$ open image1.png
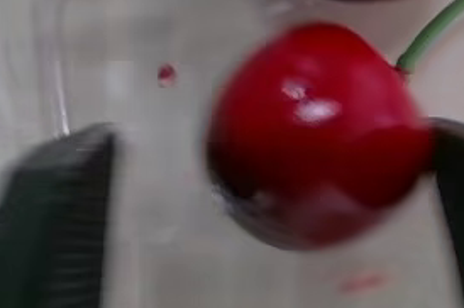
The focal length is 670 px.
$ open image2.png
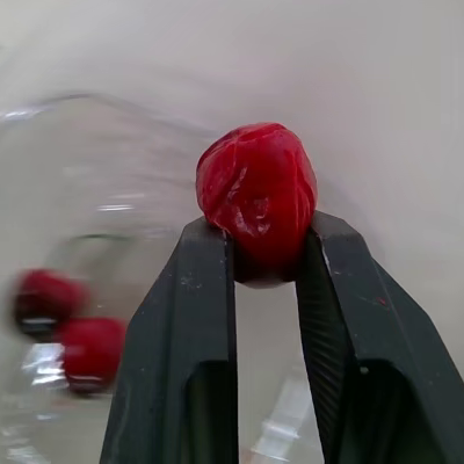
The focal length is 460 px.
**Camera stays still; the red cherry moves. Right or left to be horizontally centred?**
right

